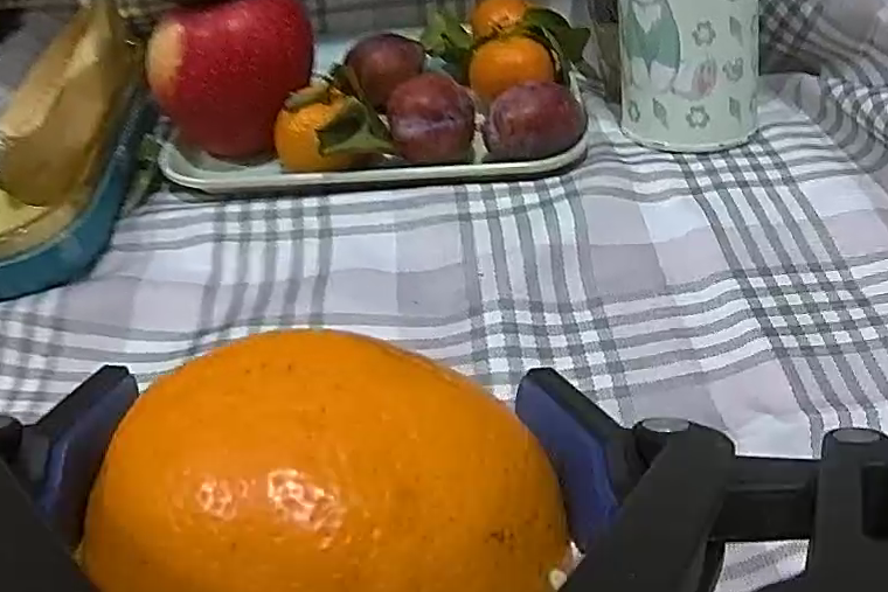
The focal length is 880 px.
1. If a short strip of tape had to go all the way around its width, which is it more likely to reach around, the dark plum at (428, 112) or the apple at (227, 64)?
the dark plum
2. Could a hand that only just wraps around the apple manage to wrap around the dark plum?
yes
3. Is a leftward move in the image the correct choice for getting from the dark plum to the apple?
yes
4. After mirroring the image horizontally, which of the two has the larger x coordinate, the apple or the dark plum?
the apple
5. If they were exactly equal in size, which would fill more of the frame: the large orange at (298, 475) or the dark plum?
the large orange
